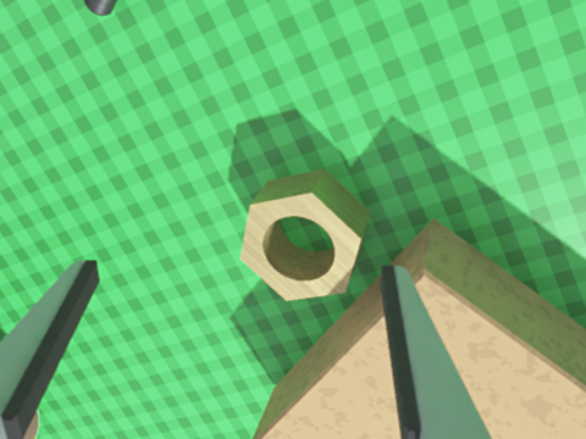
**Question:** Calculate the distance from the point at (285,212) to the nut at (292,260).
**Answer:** 1.8 centimeters

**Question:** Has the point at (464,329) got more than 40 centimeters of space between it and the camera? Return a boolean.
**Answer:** false

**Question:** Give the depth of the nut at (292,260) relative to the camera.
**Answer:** 16.8 centimeters

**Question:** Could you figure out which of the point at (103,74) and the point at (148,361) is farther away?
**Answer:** the point at (148,361)

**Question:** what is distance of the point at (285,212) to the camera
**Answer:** 15.4 centimeters

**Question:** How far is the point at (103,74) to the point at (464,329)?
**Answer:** 10.1 centimeters

